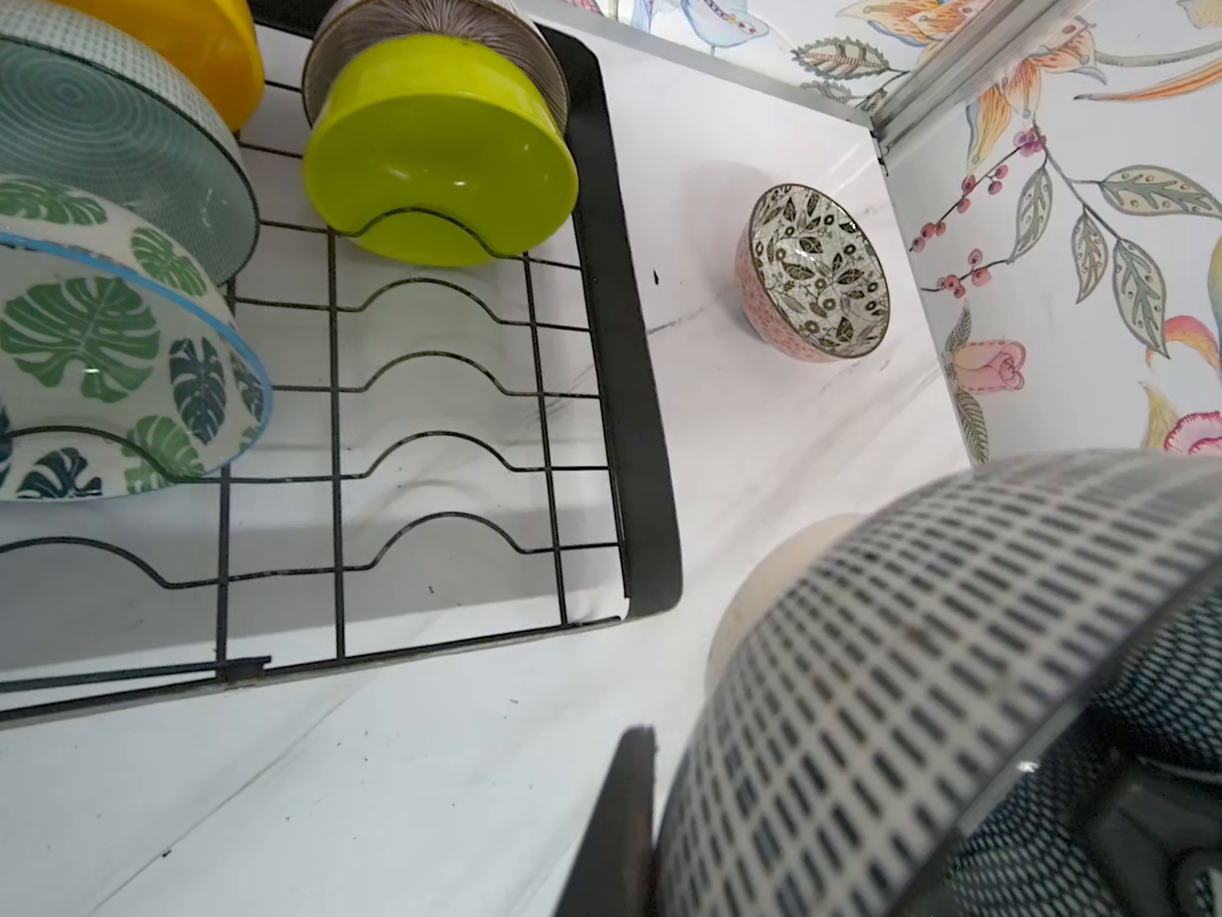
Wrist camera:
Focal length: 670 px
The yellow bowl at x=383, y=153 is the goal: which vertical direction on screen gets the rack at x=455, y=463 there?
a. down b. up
b.

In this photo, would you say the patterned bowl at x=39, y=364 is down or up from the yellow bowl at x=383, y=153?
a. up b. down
b.

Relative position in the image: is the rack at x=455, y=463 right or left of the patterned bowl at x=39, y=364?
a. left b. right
b.

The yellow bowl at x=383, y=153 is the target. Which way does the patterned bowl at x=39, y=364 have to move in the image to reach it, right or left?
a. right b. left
a.

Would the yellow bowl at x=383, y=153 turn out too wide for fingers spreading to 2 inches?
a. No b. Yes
b.

